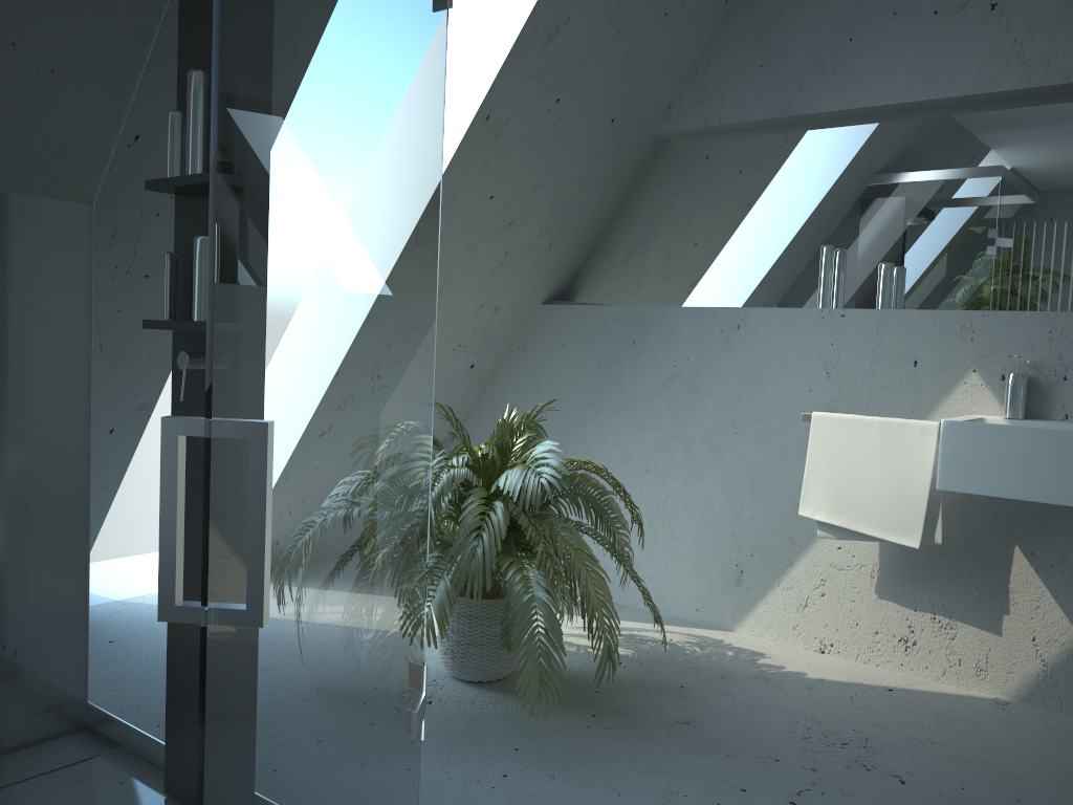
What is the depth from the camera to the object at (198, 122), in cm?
190.7
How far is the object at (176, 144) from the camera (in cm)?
195.8
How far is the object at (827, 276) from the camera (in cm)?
332.7
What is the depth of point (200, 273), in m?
1.903
